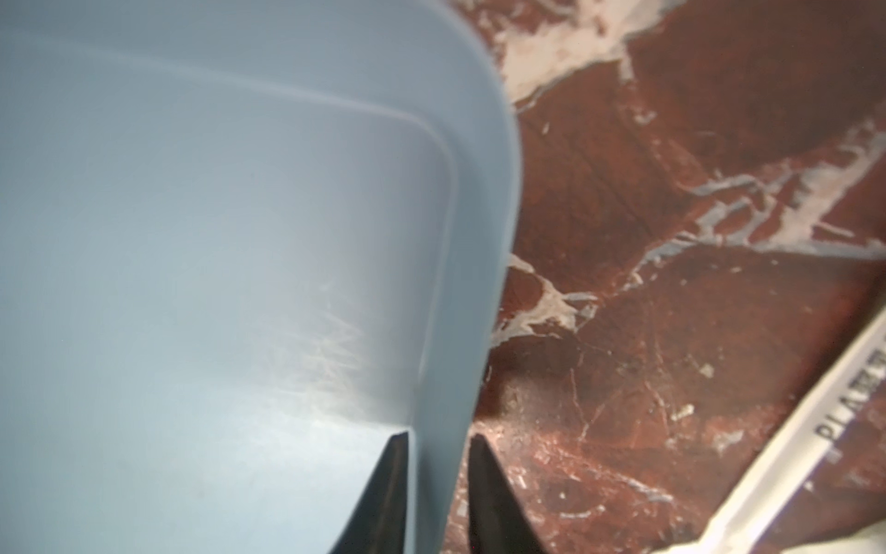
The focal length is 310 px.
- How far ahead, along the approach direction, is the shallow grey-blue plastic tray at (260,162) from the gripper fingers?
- 2.7 centimeters
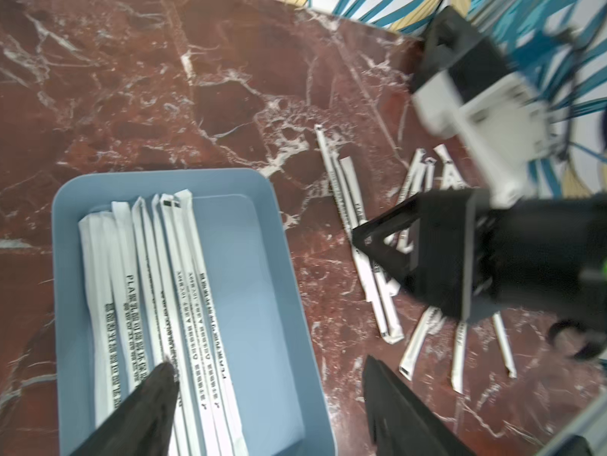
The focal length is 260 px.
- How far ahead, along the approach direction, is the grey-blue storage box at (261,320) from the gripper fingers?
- 12.8 centimeters
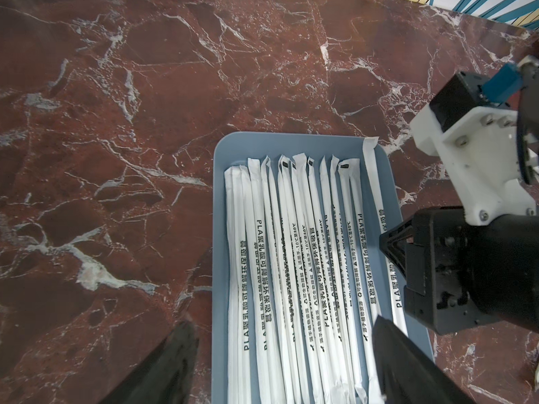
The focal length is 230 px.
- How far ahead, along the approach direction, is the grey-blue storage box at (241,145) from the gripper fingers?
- 17.0 centimeters
